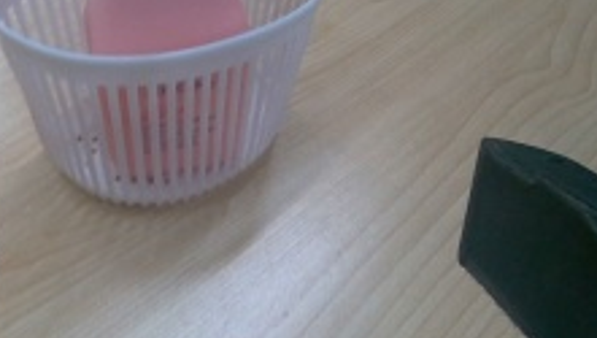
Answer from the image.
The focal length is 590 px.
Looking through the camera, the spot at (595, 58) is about 0.393 metres away.
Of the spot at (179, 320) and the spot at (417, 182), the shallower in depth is the spot at (179, 320).
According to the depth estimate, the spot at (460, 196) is 0.308 metres from the camera.
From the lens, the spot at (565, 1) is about 0.429 metres away.
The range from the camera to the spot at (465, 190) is 0.311 metres.
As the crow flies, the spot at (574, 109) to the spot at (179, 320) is 0.252 metres.
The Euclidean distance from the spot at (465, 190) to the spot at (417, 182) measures 0.024 metres.
